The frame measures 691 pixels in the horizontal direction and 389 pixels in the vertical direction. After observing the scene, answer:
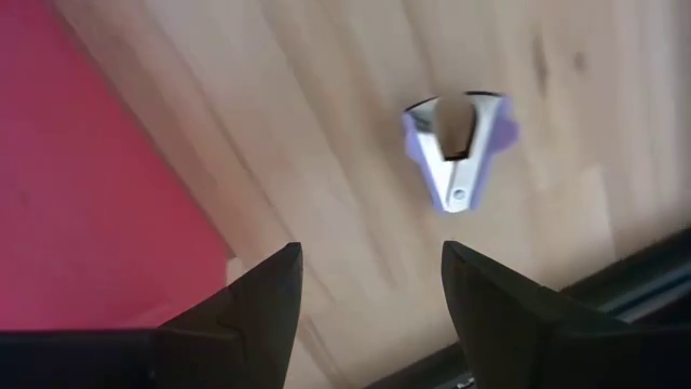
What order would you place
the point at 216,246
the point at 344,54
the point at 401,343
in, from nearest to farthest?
the point at 344,54
the point at 216,246
the point at 401,343

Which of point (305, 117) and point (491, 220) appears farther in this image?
point (491, 220)

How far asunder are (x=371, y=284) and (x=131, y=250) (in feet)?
0.381

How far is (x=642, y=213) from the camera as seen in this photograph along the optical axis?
7.80 inches

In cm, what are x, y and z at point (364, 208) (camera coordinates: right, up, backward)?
(1.0, -0.5, -16.8)

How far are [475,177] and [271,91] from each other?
9.5 cm

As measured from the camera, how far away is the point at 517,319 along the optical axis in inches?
2.71

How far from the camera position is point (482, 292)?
8.2 cm

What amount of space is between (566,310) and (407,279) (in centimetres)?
12.5

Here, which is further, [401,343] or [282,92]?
[401,343]

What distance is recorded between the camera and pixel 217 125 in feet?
0.471

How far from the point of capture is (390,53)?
0.473 feet

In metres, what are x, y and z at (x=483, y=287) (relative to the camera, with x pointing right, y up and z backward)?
(0.033, -0.021, -0.081)

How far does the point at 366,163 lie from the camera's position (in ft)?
0.525

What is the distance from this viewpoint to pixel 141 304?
0.545 feet

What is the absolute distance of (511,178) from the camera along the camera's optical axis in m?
0.175

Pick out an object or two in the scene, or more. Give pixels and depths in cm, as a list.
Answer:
- purple staple remover (461, 184): 15.7 cm
- pink bin (87, 185): 14.3 cm

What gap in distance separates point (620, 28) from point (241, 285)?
0.629 feet
